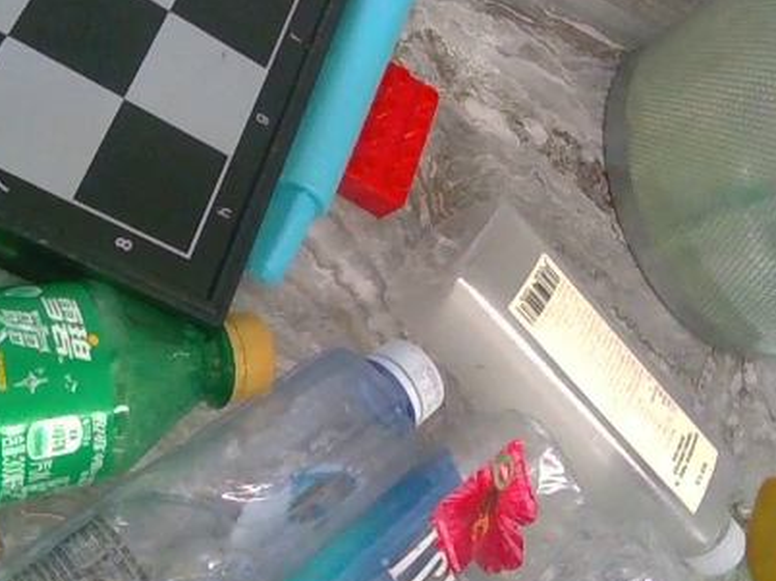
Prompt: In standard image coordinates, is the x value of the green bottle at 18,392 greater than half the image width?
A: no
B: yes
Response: A

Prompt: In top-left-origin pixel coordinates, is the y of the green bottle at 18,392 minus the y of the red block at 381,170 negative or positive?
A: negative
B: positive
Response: B

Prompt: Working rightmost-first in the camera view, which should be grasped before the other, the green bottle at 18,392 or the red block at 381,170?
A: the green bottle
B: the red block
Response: B

